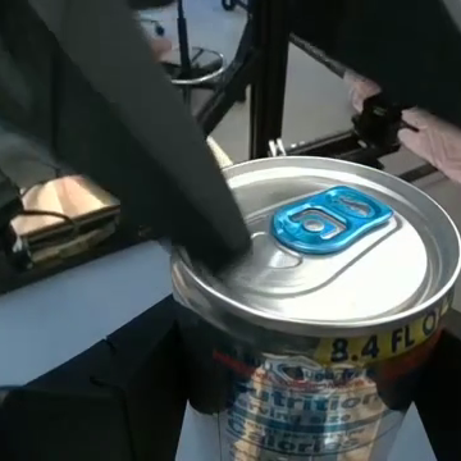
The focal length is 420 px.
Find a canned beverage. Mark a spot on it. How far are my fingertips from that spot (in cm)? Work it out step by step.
Where the fingertips would meet: pixel (295, 308), depth ≈ 11.0 cm
Canned beverage: pixel (311, 322), depth ≈ 7.7 cm
Ahead = object depth - fingertip depth = 7.7 - 11.0 = -3.3 cm
Right of the fingertips ≈ 0.0 cm
Down from the fingertips ≈ -0.3 cm
Straight-line distance = √(ahead² + right² + down²) = √((-3.3)² + 0.0² + (-0.3)²) = 3.3 cm
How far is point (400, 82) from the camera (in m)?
0.128
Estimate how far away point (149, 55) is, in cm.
8.3
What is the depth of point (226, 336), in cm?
8.2
